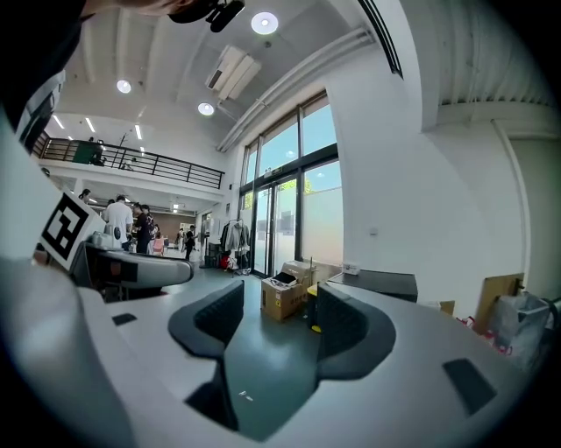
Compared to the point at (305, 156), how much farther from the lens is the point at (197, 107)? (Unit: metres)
About 1.10 m
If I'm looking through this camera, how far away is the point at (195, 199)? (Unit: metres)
About 4.99 m
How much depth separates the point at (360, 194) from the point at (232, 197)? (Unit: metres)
About 2.86 m
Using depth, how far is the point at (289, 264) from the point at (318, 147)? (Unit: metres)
About 2.26 m
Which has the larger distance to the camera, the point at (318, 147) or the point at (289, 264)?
The point at (318, 147)
